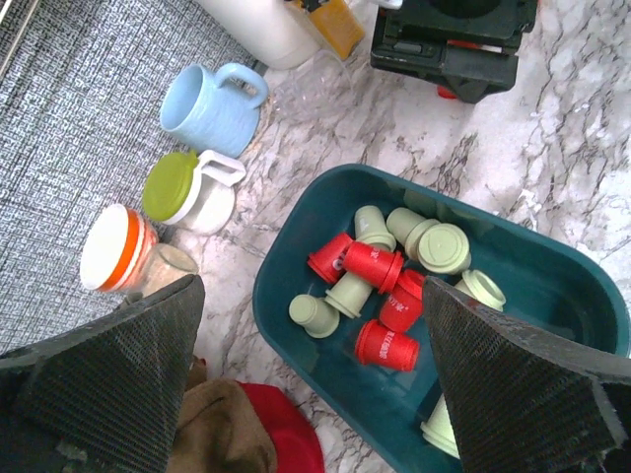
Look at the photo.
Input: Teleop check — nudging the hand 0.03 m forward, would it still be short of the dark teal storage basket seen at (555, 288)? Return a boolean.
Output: true
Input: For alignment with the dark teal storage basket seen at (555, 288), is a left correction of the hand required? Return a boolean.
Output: false
